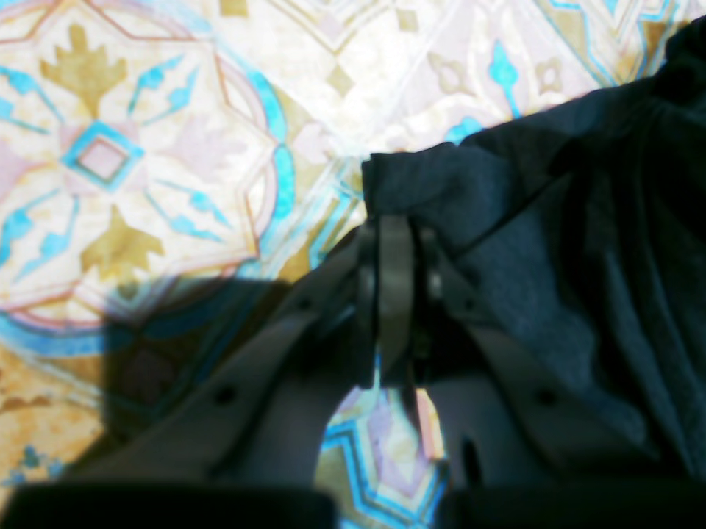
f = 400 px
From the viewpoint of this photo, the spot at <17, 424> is 106 millimetres away.
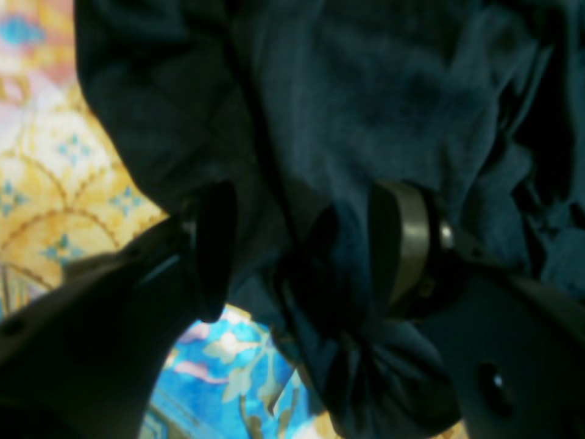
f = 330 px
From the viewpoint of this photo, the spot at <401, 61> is 142 millimetres away.
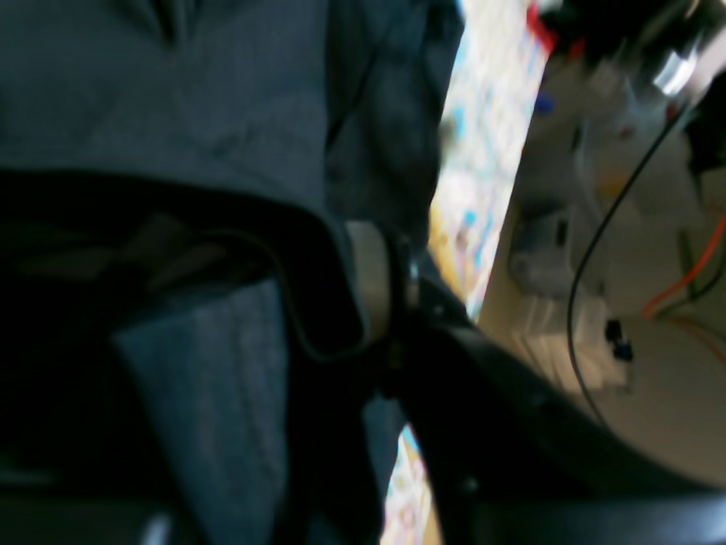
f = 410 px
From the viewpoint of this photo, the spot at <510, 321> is 2245 millimetres away.
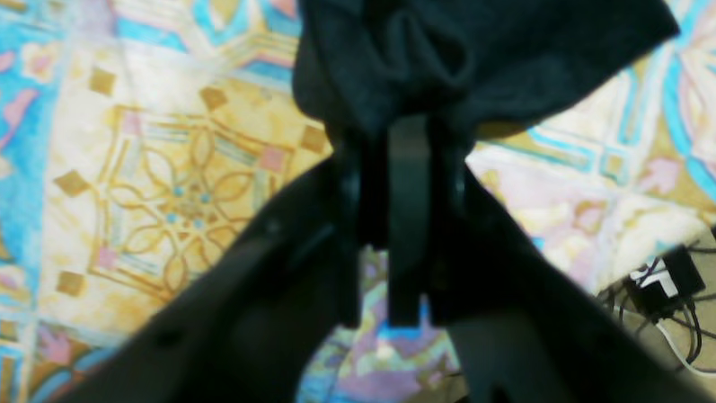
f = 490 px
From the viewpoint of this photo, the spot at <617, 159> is 144 millimetres away.
